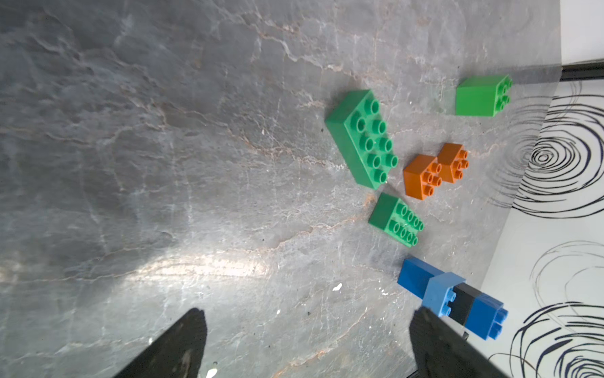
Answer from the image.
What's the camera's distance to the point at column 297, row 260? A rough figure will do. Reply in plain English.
The point at column 297, row 260 is at a depth of 7 inches.
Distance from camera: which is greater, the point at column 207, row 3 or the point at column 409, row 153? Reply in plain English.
Looking at the point at column 207, row 3 and the point at column 409, row 153, the one further back is the point at column 409, row 153.
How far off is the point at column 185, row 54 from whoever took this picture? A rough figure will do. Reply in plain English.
The camera sees the point at column 185, row 54 at a depth of 4 inches.
